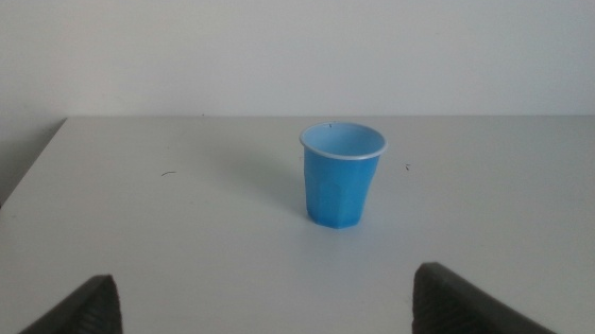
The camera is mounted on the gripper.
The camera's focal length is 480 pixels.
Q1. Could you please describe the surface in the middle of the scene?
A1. A plain, light grey tabletop

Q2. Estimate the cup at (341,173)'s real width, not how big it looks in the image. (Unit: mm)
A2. 57 millimeters

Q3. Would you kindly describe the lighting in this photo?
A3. Soft and fairly dim, with faint shadows

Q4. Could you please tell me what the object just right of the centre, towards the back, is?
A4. A blue cup

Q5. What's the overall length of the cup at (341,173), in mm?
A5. 93 millimeters

